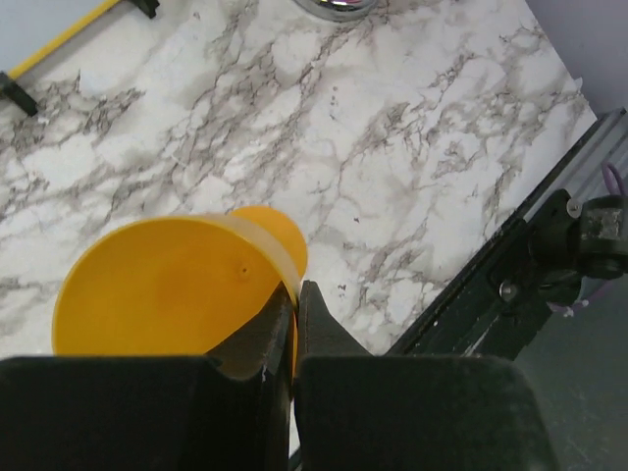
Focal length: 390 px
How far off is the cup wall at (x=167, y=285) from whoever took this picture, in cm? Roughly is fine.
In this image, the depth of the cup wall at (x=167, y=285) is roughly 17 cm.

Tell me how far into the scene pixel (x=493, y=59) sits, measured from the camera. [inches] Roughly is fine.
Measured from the camera, pixel (x=493, y=59) is 21 in away.

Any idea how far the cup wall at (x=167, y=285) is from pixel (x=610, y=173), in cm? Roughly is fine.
A straight line from the cup wall at (x=167, y=285) to pixel (x=610, y=173) would be 70 cm long.

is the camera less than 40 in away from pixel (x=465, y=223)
Yep.

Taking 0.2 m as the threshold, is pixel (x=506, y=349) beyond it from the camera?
Yep.

